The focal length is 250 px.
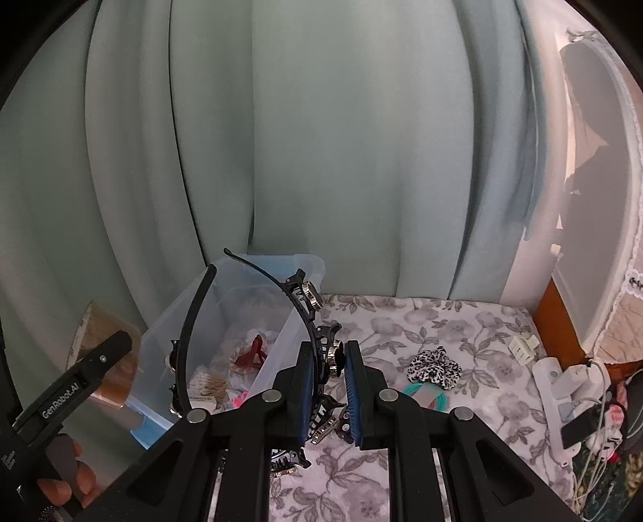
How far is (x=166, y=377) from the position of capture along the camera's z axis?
28.2 centimetres

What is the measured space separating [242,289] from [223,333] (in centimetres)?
9.7

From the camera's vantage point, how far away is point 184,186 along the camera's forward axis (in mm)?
344

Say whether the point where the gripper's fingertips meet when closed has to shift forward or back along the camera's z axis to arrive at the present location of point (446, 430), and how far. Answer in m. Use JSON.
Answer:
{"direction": "back", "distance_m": 0.070}

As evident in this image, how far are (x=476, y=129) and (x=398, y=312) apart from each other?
35.8 centimetres

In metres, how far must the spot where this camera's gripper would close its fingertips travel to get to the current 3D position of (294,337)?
0.128

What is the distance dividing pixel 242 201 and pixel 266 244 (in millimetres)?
92

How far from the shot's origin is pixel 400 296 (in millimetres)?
478

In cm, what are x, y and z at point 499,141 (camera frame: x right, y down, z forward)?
(24.3, -19.6, 24.0)

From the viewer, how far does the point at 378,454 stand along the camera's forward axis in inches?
10.15

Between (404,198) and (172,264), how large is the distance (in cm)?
39.7

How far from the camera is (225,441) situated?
0.197 ft

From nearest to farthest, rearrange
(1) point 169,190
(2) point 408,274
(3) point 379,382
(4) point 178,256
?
(3) point 379,382 < (1) point 169,190 < (4) point 178,256 < (2) point 408,274

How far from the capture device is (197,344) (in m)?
0.355

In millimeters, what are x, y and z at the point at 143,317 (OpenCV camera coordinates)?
(-303, 60, 331)

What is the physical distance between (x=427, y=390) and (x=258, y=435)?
30.7 cm

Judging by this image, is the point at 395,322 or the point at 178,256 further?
the point at 395,322

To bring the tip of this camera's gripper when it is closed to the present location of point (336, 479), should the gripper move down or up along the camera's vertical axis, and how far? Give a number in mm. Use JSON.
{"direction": "down", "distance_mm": 210}

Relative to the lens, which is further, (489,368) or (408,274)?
(408,274)

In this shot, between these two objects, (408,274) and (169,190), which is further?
(408,274)

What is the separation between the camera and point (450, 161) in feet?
0.921

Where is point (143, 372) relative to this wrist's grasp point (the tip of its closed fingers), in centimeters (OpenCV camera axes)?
(-24.0, 8.3, 11.8)

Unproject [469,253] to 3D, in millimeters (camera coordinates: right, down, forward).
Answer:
(251, -50, 375)

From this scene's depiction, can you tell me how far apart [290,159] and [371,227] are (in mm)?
169

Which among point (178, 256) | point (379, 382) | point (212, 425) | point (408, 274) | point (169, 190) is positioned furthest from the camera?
point (408, 274)

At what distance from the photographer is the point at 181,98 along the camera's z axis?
0.261 metres

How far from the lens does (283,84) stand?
10.05 inches
